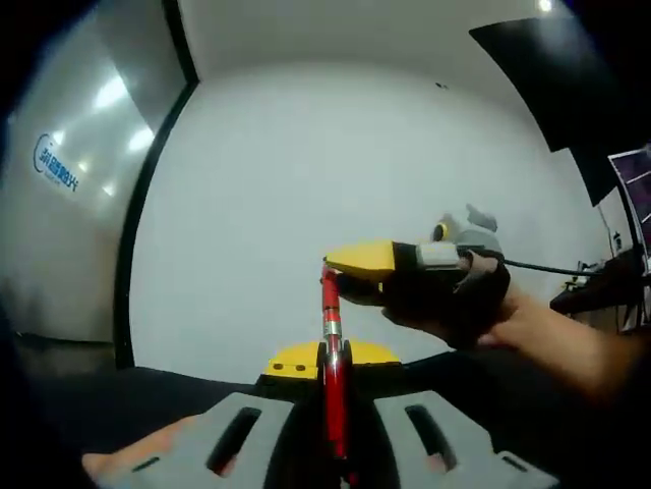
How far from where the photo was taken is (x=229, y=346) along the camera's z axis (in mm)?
526

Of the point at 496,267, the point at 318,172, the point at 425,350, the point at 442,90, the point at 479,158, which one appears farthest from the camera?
the point at 442,90

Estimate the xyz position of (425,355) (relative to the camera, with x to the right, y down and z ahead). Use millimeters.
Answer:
(303, 349, 570)

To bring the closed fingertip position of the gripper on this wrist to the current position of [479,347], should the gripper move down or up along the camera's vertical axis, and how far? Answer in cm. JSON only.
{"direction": "down", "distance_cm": 4.7}

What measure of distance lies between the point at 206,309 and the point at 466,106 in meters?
1.865

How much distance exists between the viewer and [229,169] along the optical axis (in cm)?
71.2

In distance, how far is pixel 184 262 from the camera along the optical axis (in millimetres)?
586

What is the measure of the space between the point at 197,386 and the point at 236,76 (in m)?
1.545

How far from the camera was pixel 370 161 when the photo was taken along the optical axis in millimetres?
783

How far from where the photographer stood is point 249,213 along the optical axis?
663 mm

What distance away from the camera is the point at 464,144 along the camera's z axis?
0.906 metres

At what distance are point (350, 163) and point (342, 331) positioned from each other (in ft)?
1.918

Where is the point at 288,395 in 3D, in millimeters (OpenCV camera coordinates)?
(-15, 53, 61)

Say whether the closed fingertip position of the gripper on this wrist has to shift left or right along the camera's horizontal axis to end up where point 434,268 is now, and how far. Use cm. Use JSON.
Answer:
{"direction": "right", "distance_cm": 7.9}

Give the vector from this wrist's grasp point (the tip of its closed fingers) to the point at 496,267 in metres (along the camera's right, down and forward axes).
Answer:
(0.153, -0.030, 0.026)

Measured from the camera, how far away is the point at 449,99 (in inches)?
41.84

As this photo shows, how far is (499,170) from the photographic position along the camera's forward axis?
888mm

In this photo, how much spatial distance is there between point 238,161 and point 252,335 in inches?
24.30

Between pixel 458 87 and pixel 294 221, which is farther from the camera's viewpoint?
pixel 458 87

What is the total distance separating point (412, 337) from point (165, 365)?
31.90 inches

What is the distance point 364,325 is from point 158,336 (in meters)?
0.678

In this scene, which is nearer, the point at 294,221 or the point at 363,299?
the point at 363,299

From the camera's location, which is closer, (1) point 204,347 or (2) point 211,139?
(1) point 204,347

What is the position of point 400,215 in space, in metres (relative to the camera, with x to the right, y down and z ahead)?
(0.243, -0.101, 0.716)

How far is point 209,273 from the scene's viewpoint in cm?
58.7

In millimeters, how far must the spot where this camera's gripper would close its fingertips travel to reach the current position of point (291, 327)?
490

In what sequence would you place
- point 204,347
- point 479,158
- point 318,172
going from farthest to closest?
point 479,158
point 318,172
point 204,347
